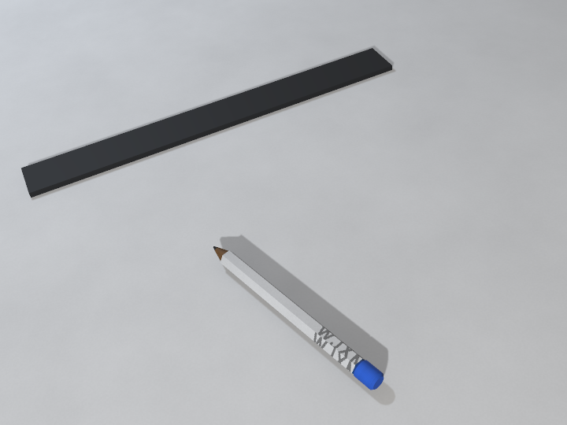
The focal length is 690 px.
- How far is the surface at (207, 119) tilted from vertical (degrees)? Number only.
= 90
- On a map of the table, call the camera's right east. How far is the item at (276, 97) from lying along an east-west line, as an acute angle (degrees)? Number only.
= 26
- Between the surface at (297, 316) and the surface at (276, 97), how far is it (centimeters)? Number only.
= 16.0
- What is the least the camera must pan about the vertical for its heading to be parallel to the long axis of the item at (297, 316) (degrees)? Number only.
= 38
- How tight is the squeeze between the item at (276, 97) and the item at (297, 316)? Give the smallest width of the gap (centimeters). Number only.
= 8.4
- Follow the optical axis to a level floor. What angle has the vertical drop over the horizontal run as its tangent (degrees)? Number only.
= 45
